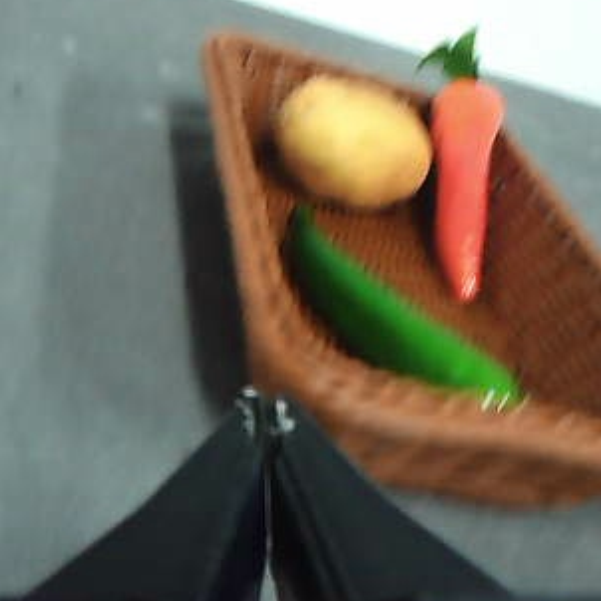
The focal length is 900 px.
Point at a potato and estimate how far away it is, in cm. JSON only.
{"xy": [353, 142], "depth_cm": 44.5}
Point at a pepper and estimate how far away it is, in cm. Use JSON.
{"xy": [365, 311], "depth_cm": 36.9}
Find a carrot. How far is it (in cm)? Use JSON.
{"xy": [466, 106], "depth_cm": 49.8}
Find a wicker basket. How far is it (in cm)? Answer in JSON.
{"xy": [600, 440], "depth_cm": 29.5}
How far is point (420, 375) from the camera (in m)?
0.345
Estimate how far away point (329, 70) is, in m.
0.516
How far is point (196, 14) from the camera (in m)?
0.682
